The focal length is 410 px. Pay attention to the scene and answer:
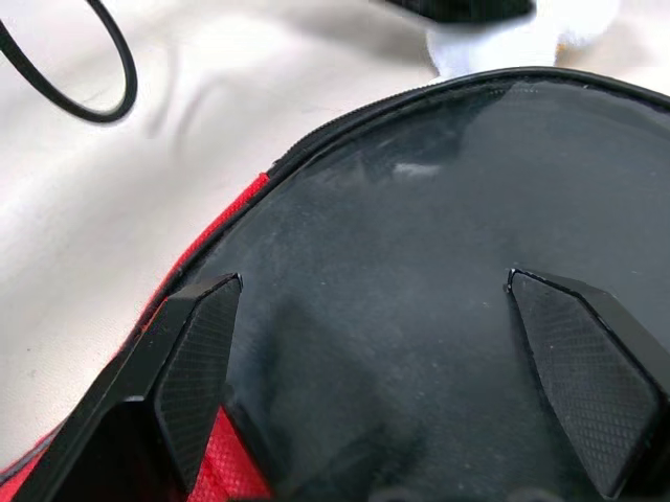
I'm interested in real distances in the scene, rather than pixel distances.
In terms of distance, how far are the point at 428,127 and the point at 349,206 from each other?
0.04 meters

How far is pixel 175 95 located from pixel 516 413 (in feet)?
0.73

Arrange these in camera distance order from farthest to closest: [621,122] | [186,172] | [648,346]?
1. [186,172]
2. [621,122]
3. [648,346]

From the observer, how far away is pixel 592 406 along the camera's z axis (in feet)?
0.24

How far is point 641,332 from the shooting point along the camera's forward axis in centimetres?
6.8

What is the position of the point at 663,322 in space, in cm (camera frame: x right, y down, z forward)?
(8.7, 1.9, 10.6)

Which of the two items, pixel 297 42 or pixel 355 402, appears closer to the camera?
pixel 355 402

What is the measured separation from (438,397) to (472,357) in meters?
0.01

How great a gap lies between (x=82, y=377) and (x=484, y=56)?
19.6 cm

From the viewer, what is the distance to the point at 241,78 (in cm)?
22.4

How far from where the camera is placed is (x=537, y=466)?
0.09 meters

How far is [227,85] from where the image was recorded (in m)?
0.22

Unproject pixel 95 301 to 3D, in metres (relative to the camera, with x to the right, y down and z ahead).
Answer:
(-0.093, 0.020, 0.162)

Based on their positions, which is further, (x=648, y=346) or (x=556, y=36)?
(x=556, y=36)

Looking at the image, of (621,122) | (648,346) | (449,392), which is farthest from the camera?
(621,122)

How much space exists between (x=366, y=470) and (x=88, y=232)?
0.16 meters

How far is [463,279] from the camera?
0.365 feet

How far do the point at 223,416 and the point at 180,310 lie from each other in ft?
0.12

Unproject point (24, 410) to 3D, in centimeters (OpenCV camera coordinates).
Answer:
(-10.6, 5.5, 14.1)

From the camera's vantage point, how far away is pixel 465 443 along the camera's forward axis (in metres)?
0.09

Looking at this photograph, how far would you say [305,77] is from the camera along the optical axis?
0.21 m

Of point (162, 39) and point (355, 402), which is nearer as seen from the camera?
point (355, 402)

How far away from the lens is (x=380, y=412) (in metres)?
0.10
